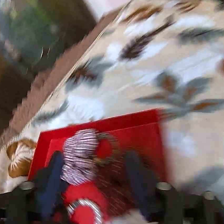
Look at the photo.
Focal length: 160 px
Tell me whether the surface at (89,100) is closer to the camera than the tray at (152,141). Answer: no
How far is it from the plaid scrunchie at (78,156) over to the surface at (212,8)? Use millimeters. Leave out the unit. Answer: 508
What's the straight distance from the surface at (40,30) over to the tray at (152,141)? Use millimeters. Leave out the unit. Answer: 789
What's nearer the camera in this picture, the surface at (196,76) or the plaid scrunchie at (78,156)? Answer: plaid scrunchie at (78,156)
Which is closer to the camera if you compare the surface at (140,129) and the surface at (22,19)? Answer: surface at (140,129)
